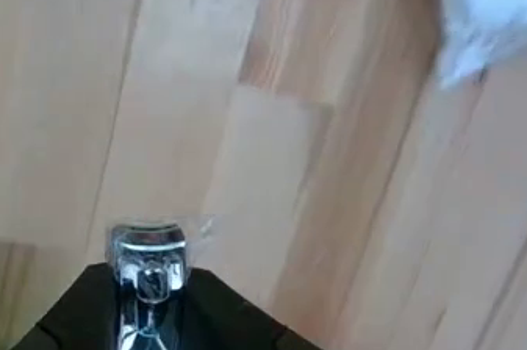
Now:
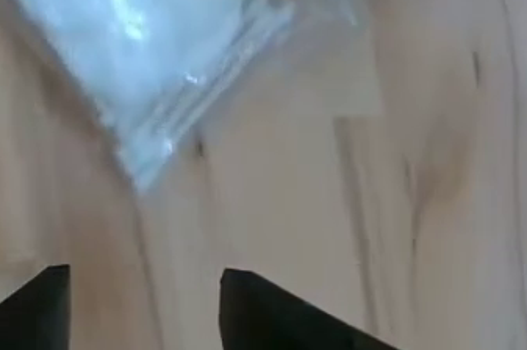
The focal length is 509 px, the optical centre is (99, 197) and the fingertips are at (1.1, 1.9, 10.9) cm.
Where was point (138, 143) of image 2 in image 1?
[466, 52]
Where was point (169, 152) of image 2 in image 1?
[478, 69]
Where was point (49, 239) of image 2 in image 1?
[352, 95]
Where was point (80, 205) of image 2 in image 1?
[386, 74]
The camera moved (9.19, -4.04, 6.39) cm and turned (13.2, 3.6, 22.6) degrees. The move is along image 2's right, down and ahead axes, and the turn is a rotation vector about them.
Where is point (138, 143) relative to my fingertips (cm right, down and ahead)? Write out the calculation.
Match in image 1: (466, 52)
Lens distortion: small
With the camera's turn undone = (466, 52) rotated by (-13.2, -3.6, -22.6) degrees = (346, 64)
Parallax in x = 346 - 138 = 208 px
Pixels from centre = 346 - 99 = 247 px
Depth = (focal length · move right - pixels from centre · move ahead) / parallax = (509 · 9.19 - 247 · 6.39) / 208 = (4677.71 - 1578.33) / 208 = 3099.38 / 208 = 14.9 cm
Right of the camera = (x - centre x) · depth / focal length = (138 - 99) · 14.9 / 509 = 1.1 cm
Down from the camera = (y - centre y) · depth / focal length = (143 - 197) · 14.9 / 509 = -1.6 cm
From the fingertips = (right, down, depth) - fingertips = (1.1, -1.6, 14.9) - (1.1, 1.9, 10.9) = (0.0, -3.5, 4.0) cm
Between the fingers? no
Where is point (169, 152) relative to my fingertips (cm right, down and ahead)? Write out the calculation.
Match in image 1: (478, 69)
Lens distortion: small
With the camera's turn undone = (478, 69) rotated by (-13.2, -3.6, -22.6) degrees = (363, 73)
Parallax in x = 363 - 169 = 194 px
Pixels from centre = 363 - 99 = 264 px
Depth = (focal length · move right - pixels from centre · move ahead) / parallax = (509 · 9.19 - 264 · 6.39) / 194 = (4677.71 - 1686.96) / 194 = 2990.75 / 194 = 15.4 cm
Right of the camera = (x - centre x) · depth / focal length = (169 - 99) · 15.4 / 509 = 2.1 cm
Down from the camera = (y - centre y) · depth / focal length = (152 - 197) · 15.4 / 509 = -1.4 cm
From the fingertips = (right, down, depth) - fingertips = (2.1, -1.4, 15.4) - (1.1, 1.9, 10.9) = (1.0, -3.3, 4.5) cm
Between the fingers? no
